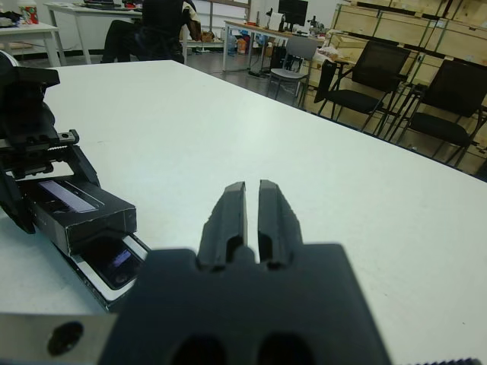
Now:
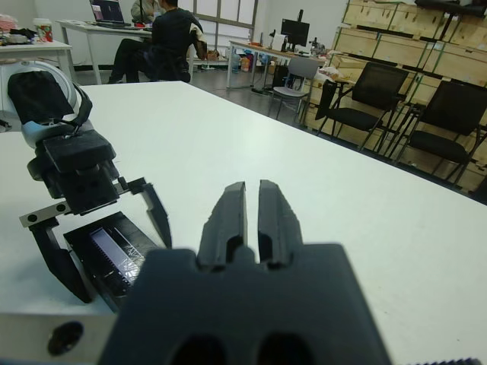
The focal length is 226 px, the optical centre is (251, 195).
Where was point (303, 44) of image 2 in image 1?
[302, 23]
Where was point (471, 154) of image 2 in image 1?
[472, 137]
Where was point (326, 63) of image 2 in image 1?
[326, 43]
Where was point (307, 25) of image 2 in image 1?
[306, 3]
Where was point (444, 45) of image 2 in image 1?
[447, 22]
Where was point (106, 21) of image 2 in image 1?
[95, 2]
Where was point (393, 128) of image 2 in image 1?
[394, 110]
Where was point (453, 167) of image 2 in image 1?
[453, 150]
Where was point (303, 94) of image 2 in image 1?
[301, 76]
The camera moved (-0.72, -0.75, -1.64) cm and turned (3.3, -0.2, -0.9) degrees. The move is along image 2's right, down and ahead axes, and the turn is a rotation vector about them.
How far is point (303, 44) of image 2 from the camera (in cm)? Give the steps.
In image 1: (302, 23)
Lens distortion: small
Without the rotation = (302, 23) rotated by (-3.3, 0.2, 0.9) degrees = (303, 43)
Disparity in y = 43 - 44 = -1 px, too small to triangulate
Estimated depth: about 300.4 cm
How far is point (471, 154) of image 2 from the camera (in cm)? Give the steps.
In image 1: (472, 137)
Lens distortion: too large to triangulate
Estimated depth: about 157.0 cm
